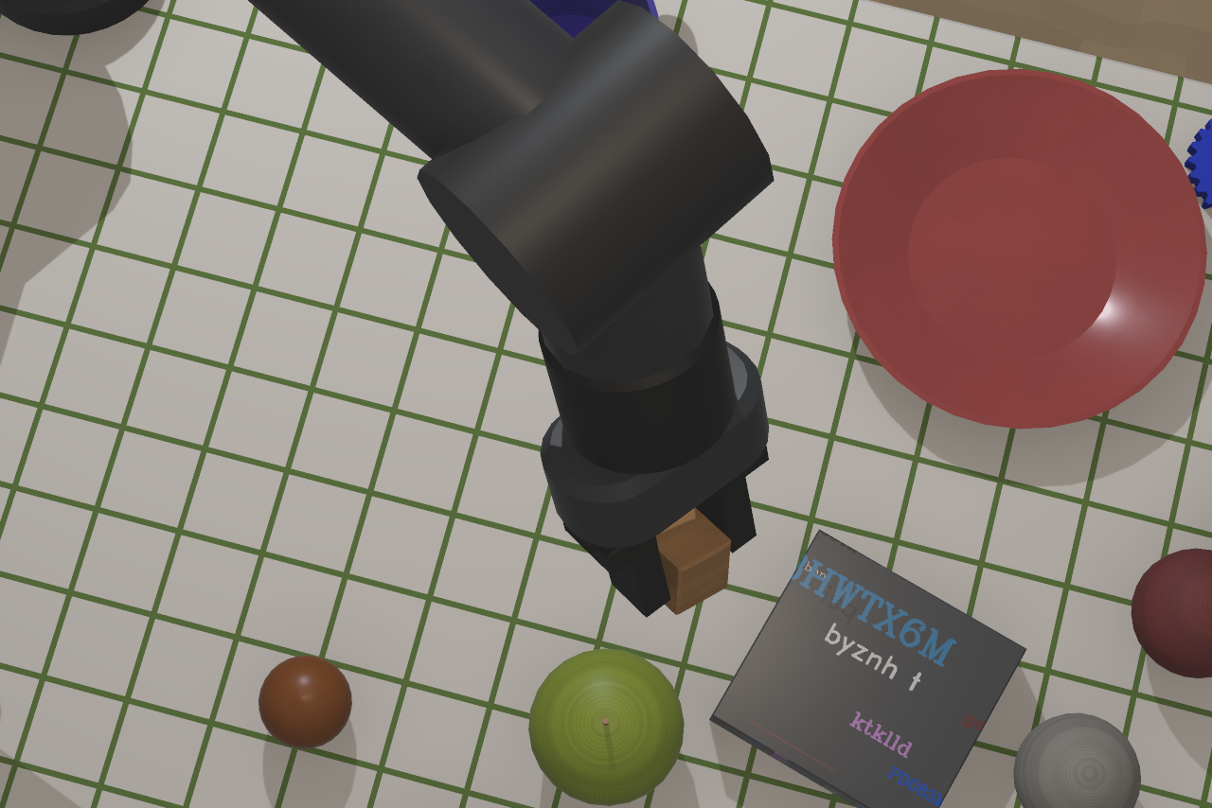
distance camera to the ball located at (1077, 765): 38.0 inches
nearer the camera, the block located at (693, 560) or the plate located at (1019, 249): The block
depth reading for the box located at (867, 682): 39.4 inches
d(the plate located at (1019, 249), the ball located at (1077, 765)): 10.1 inches
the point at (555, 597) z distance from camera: 40.9 inches
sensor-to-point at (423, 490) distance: 41.4 inches
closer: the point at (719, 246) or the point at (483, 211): The point at (483, 211)
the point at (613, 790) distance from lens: 38.2 inches
